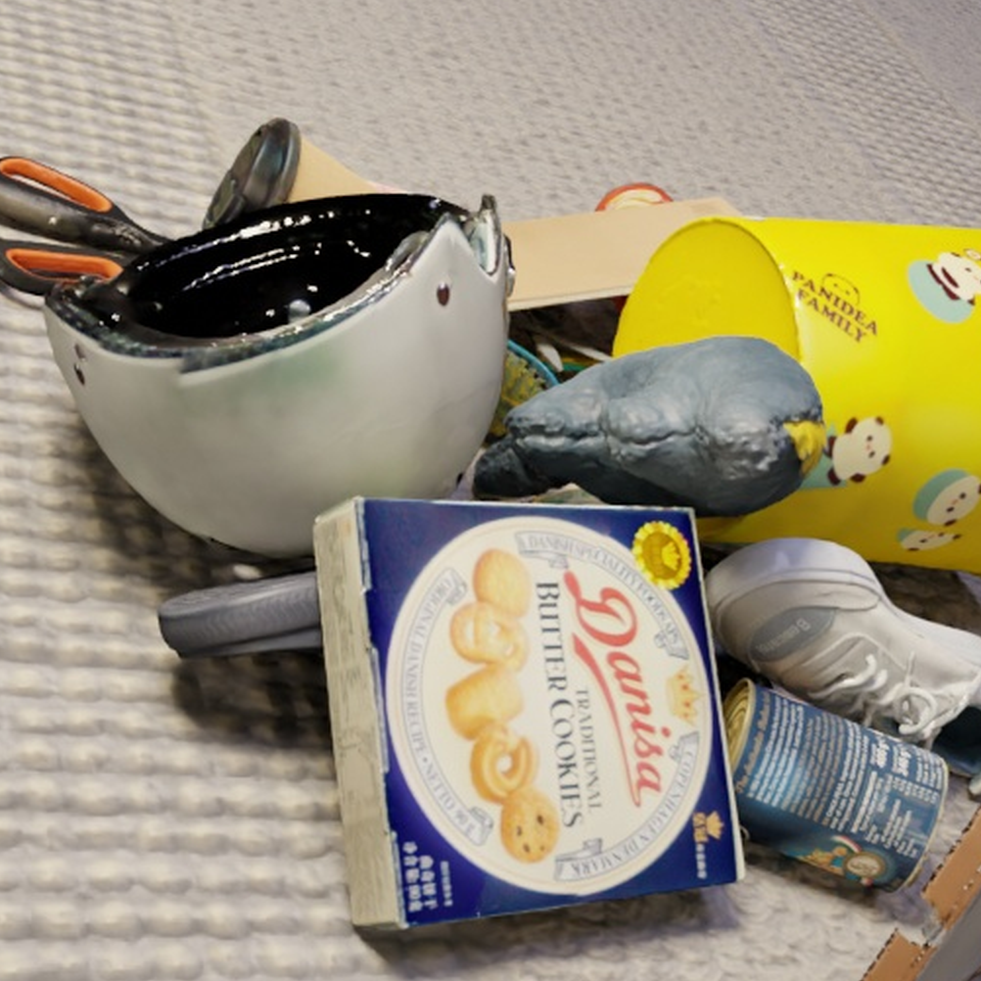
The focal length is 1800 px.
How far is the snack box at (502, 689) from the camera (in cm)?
80.1
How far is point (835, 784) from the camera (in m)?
0.857
